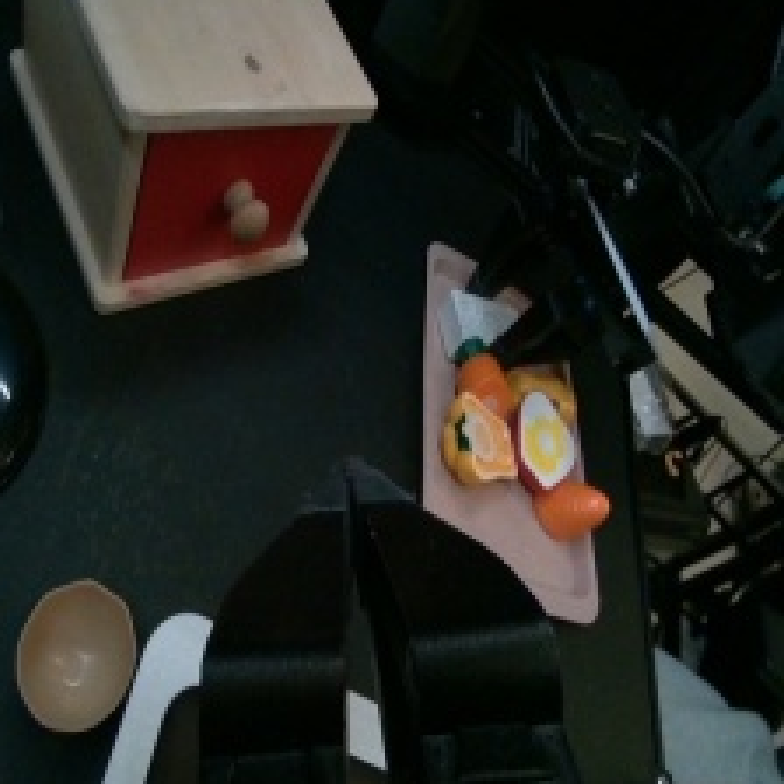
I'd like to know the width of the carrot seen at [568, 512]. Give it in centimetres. around 4.3 centimetres
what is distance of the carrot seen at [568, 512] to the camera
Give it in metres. around 0.376 metres
